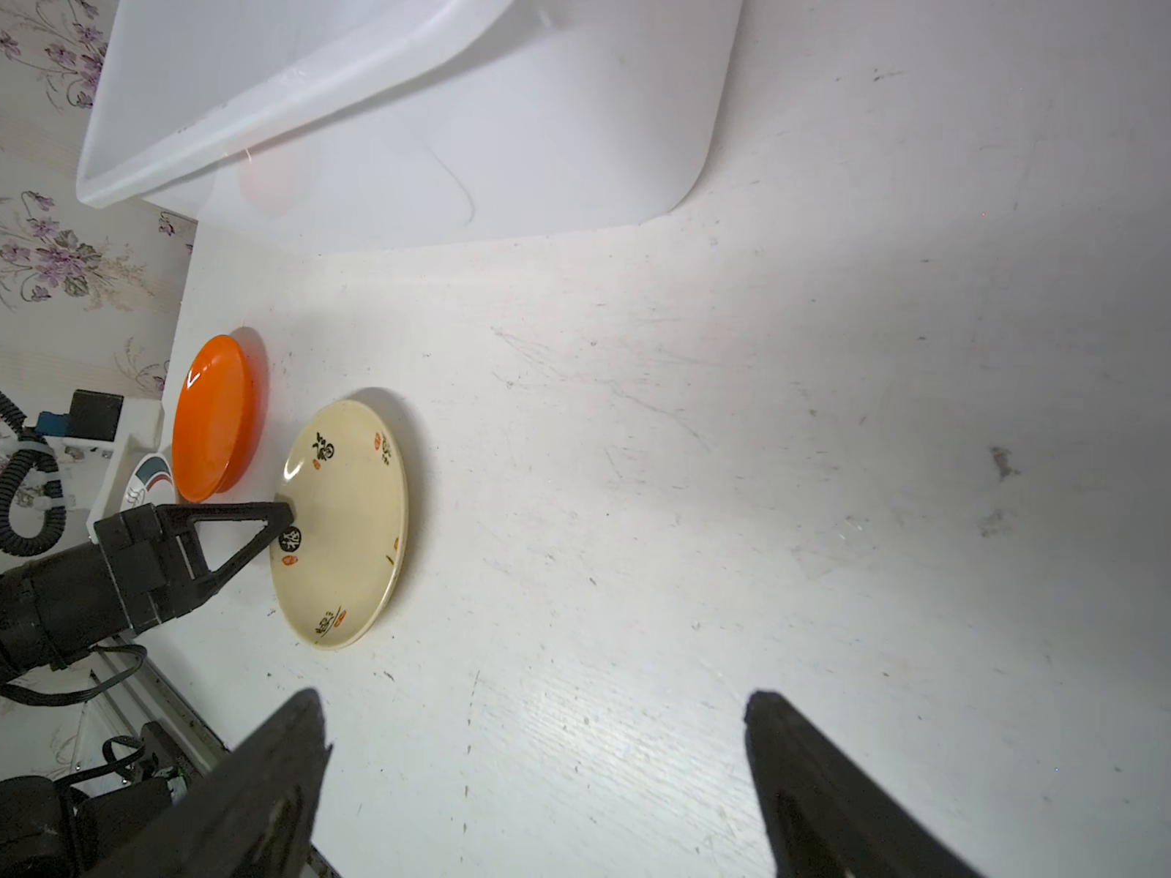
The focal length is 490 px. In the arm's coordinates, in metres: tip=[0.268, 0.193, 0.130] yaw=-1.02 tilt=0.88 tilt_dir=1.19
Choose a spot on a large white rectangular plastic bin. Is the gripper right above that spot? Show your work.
Large white rectangular plastic bin: pixel (479, 77)
Where the gripper would land: (716, 630)
Offset right in the image ≈ -0.025 m
Offset up in the image ≈ 0.160 m
Image right, in the arm's axes = (cos(yaw), sin(yaw)) = (cos(-1.02), sin(-1.02)) = (0.523, -0.852)
Image up, in the arm's axes = (-sin(yaw), cos(yaw)) = (0.852, 0.523)
Move = offset right × image right + offset up × image up = -0.025 × (0.523, -0.852) + 0.160 × (0.852, 0.523) = (0.123, 0.105) m
Goal = tip + move = (0.268, 0.193) + (0.123, 0.105) = (0.391, 0.298) m
Length of the move = √(0.123² + 0.105²) = 0.162 m
Lined up (within 0.02 m)? 0.162 ≥ 0.02, so no
